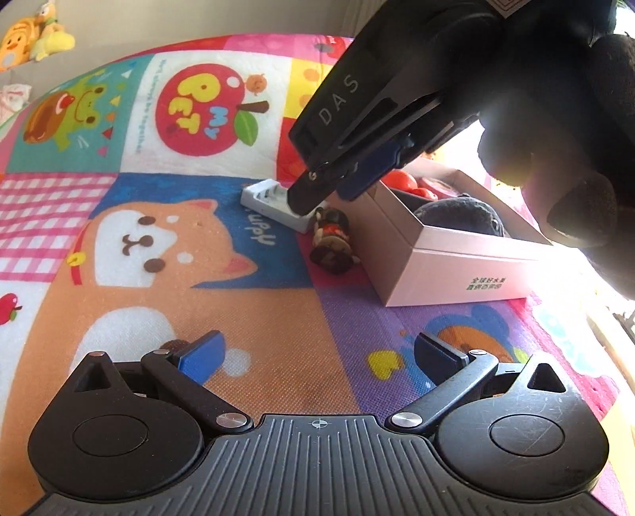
Prompt: Depth to the small dark figurine at pixel x=331, y=242, please.
Response: That's 22.9cm.

Prompt: At what distance from the camera does the white battery charger at pixel x=274, y=203 appear?
Response: Approximately 29.2cm.

Prompt: How far back from the patterned play mat at pixel x=199, y=278 is the point at x=250, y=208 along the optical axis?
Response: Roughly 9.0cm farther from the camera.

Prompt: The point at x=528, y=311 is less than 16cm from camera, true? Reply YES or NO.
Response: NO

Prompt: Depth-wise, which is further back, the point at x=415, y=335 or the point at x=129, y=328?
Response: The point at x=415, y=335.

Prompt: Say the depth of the point at x=470, y=251.
Response: Estimated at 19.9cm.

Prompt: Tell me which of the point at x=285, y=65 and the point at x=331, y=329 is more distant from the lens.
Response: The point at x=285, y=65 sits farther back.

